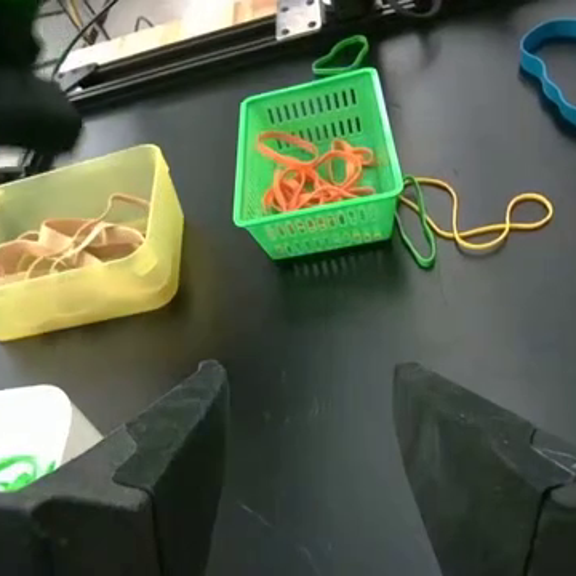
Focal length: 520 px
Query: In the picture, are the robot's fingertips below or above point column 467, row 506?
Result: Above
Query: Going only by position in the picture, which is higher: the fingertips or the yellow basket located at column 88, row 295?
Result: The yellow basket located at column 88, row 295
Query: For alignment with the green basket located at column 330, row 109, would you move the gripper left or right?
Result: Right
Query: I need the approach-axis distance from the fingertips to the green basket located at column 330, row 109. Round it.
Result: Around 37 cm
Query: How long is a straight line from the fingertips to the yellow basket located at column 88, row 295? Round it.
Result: Around 31 cm
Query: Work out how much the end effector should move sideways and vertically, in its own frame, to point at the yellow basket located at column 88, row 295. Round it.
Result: 14 cm to the left, then 8 cm down
